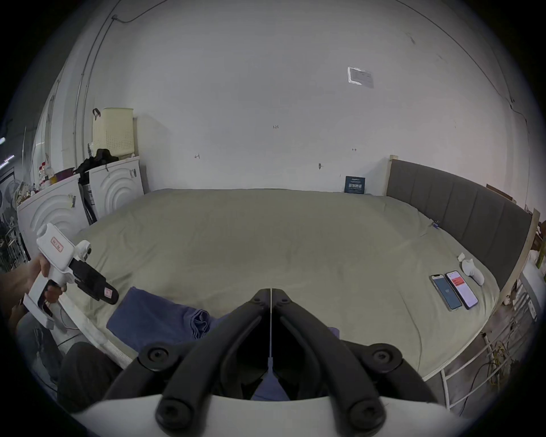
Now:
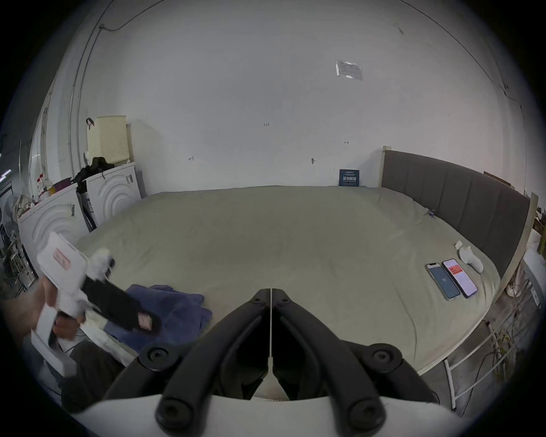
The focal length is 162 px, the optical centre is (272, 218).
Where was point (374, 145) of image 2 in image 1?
[380, 153]
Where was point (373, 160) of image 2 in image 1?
[380, 168]
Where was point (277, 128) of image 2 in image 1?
[286, 131]
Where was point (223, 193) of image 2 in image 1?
[229, 193]
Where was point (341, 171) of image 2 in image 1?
[347, 177]
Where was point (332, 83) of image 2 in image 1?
[343, 89]
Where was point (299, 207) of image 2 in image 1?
[307, 213]
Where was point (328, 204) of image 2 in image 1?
[334, 211]
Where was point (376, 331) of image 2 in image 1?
[384, 339]
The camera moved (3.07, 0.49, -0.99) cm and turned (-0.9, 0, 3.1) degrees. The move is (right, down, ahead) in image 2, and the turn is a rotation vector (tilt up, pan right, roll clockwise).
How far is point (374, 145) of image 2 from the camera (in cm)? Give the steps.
Same point in image 1: (380, 153)
Lens distortion: too large to triangulate
Estimated depth: about 105.9 cm
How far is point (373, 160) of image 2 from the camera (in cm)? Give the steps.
Same point in image 1: (380, 168)
Lens distortion: too large to triangulate
Estimated depth: about 111.0 cm
